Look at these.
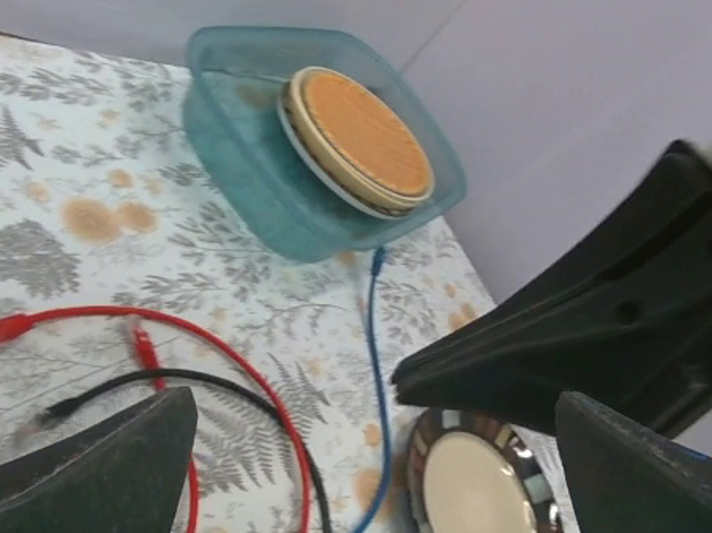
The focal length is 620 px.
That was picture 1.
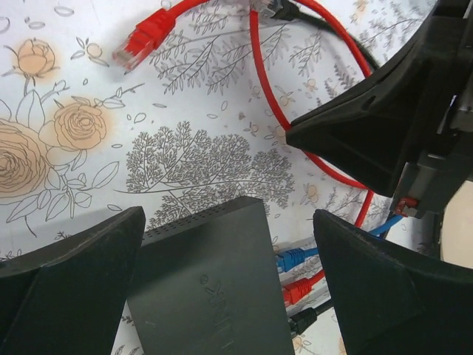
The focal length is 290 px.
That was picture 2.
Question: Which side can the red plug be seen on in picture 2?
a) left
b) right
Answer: a)

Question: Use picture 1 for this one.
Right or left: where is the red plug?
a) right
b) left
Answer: b)

